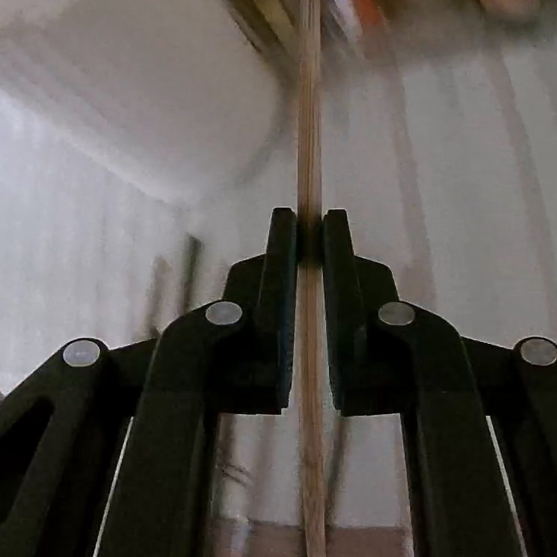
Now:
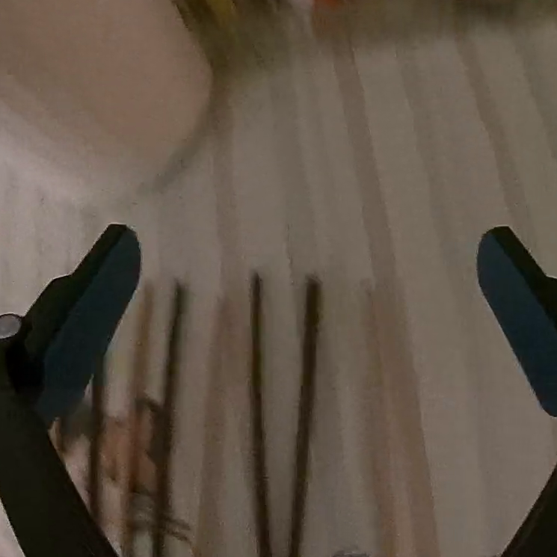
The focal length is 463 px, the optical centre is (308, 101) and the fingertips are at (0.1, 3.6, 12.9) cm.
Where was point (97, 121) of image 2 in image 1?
[184, 134]
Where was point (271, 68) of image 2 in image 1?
[328, 86]
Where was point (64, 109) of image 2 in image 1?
[157, 125]
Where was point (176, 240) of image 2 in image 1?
[252, 230]
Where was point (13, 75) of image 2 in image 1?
[115, 97]
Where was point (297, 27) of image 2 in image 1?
[349, 52]
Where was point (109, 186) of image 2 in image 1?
[195, 185]
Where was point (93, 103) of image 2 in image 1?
[181, 120]
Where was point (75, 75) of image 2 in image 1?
[165, 99]
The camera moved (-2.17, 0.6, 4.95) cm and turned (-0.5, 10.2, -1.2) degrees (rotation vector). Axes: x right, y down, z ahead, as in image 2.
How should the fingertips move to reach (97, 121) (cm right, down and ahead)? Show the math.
Same point in image 1: (184, 134)
Lens distortion: too large to triangulate
Estimated depth ≈ 18.7 cm
Right of the camera ≈ -9.2 cm
Down from the camera ≈ 0.9 cm
From the fingertips = (right, down, depth) − fingertips = (-9.2, 0.9, 18.7) − (0.1, 3.6, 12.9) = (-9.3, -2.7, 5.8) cm
If I closed now, would that point be between the fingertips? no
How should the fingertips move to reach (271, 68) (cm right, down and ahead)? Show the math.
Same point in image 1: (328, 86)
Lens distortion: small
Without the rotation = (328, 86) rotated by (0.5, -10.2, 1.2) degrees = (246, 81)
Disparity in x = 246 − 271 = -25 px
Pixels from centre = 246 − 308 = -62 px
Depth = (focal length × move right − pixels from centre × move ahead) / disparity = (463 × (-2.17) − (-62) × 4.95) / (-25) = (-1004.71 − (-306.9)) / (-25) = -697.81 / (-25) = 27.9 cm
Right of the camera = (x − centre x) × depth / focal length = (271 − 308) × 27.9 / 463 = -2.2 cm
Down from the camera = (y − centre y) × depth / focal length = (68 − 101) × 27.9 / 463 = -2.0 cm
From the fingertips = (right, down, depth) − fingertips = (-2.2, -2.0, 27.9) − (0.1, 3.6, 12.9) = (-2.3, -5.6, 15.0) cm
If I closed now, would that point be between the fingertips? no
